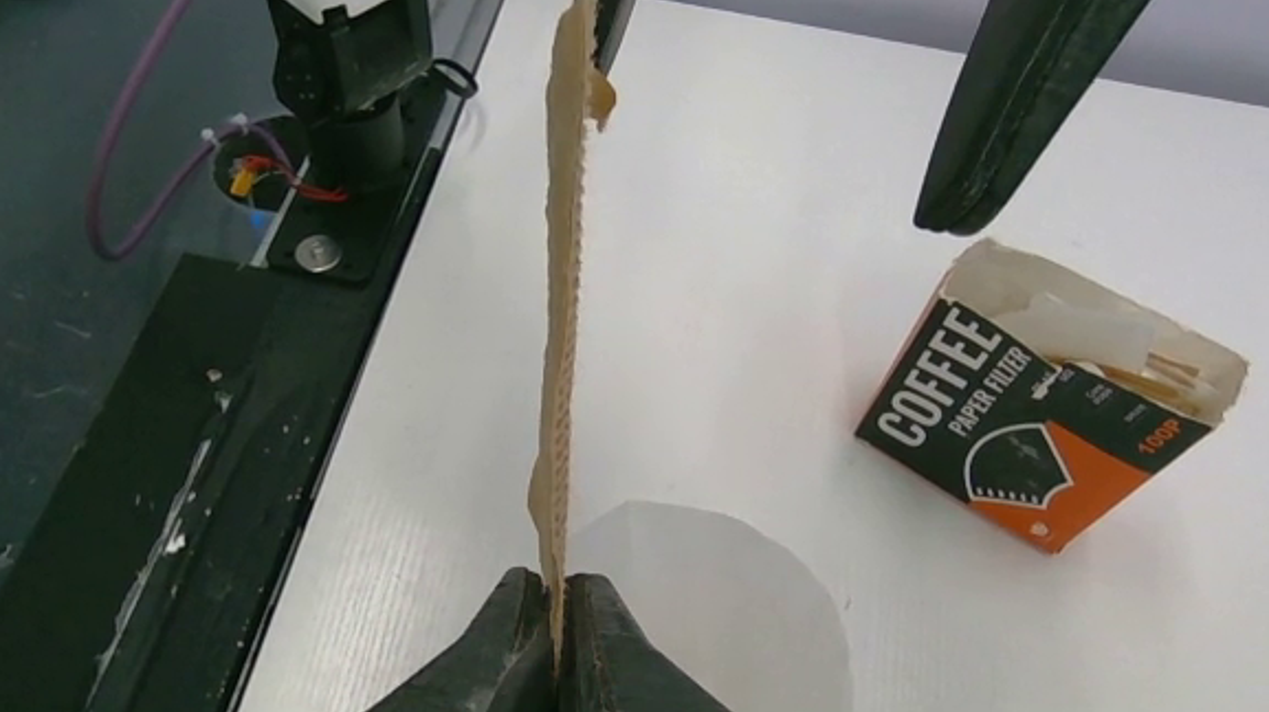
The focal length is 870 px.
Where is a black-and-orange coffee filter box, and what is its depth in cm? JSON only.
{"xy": [1039, 394], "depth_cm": 41.8}
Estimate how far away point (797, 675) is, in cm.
26.3
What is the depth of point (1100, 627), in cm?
47.4
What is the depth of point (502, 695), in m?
0.089
